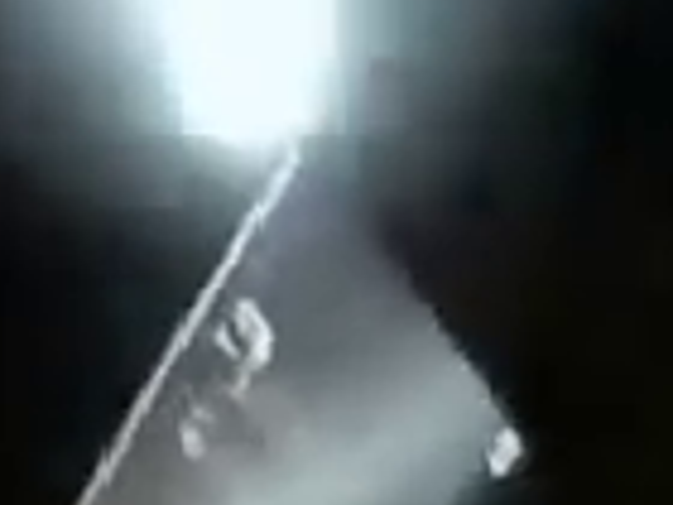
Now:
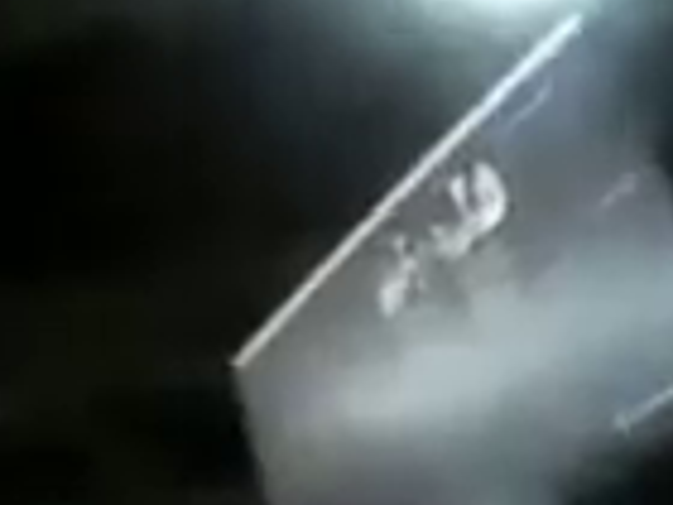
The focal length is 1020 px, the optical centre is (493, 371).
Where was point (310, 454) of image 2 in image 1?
out of view
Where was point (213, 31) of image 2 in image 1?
out of view
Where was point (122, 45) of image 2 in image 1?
out of view
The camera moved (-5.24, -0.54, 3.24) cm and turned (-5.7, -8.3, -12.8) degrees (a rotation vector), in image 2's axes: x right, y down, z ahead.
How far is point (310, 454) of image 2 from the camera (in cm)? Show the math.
Match in image 1: out of view, so can't triangulate
Depth ≈ 105.8 cm
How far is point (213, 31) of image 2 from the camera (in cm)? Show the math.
Match in image 1: out of view, so can't triangulate
Depth ≈ 209.8 cm
